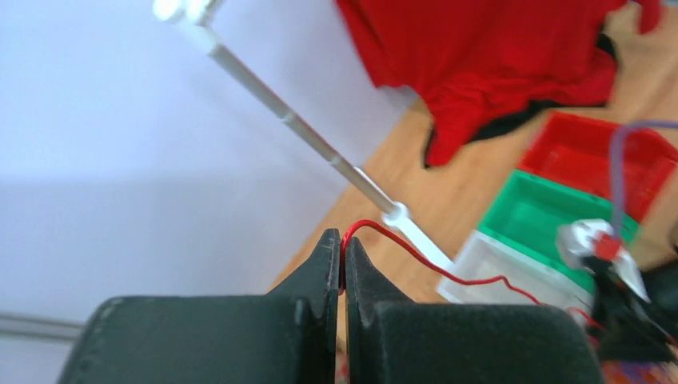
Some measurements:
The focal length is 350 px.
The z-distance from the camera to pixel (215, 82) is 59.1 centimetres.
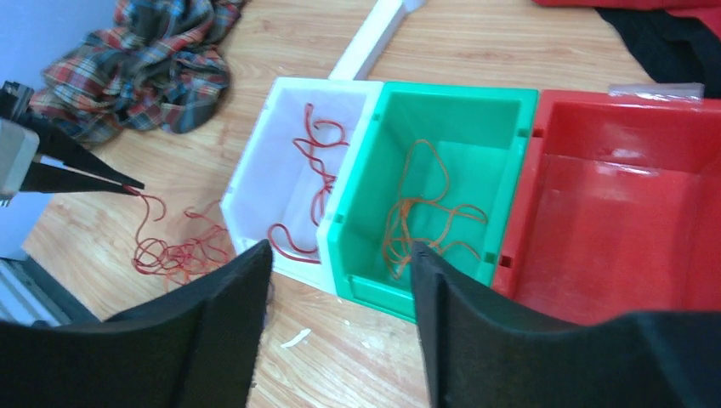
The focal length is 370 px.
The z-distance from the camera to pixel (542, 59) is 34.3 centimetres.
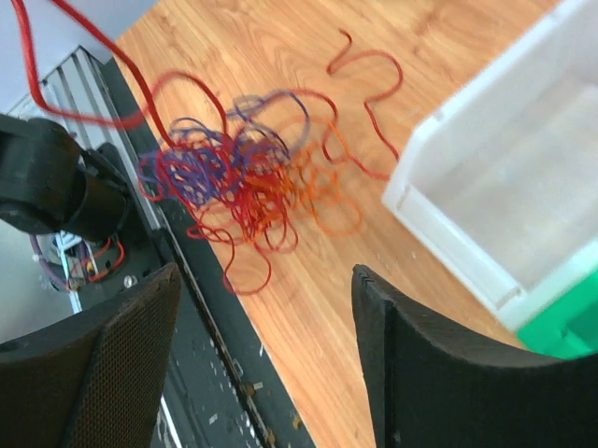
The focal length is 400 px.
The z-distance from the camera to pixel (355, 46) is 38.8 centimetres.
